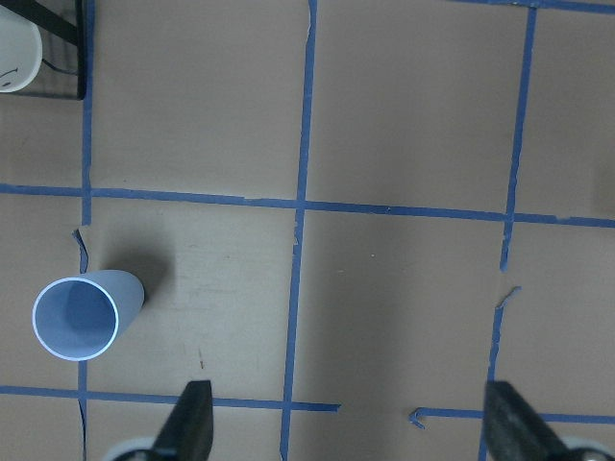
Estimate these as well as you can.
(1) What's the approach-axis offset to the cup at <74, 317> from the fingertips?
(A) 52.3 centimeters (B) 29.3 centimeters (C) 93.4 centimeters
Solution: (B) 29.3 centimeters
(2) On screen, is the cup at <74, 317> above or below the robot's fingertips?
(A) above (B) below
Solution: (A) above
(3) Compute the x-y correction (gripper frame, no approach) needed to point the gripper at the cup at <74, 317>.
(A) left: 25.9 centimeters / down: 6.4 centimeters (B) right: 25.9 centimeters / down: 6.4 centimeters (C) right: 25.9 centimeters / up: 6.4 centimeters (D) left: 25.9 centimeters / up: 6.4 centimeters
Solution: (A) left: 25.9 centimeters / down: 6.4 centimeters
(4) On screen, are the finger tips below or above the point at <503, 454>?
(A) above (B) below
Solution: (A) above
